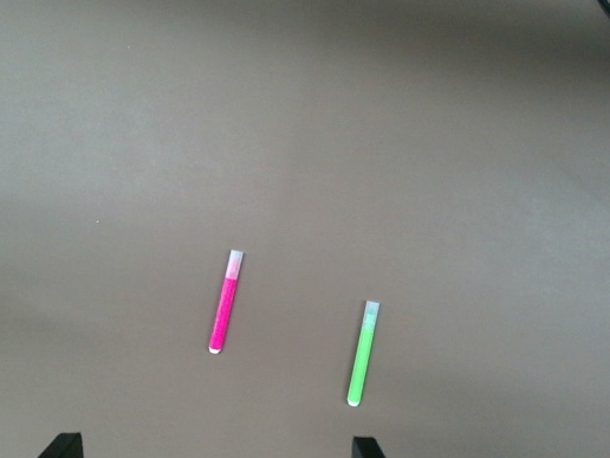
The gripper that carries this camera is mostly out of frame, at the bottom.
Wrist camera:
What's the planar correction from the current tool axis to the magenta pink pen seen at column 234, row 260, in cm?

Move 0.7 centimeters left and 3.7 centimeters up.

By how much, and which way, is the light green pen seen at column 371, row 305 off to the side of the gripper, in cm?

Approximately 16.0 centimeters right.

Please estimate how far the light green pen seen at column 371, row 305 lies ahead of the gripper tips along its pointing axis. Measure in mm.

I'd say 395 millimeters.

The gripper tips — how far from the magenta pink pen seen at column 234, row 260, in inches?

About 16.6 inches straight-line.

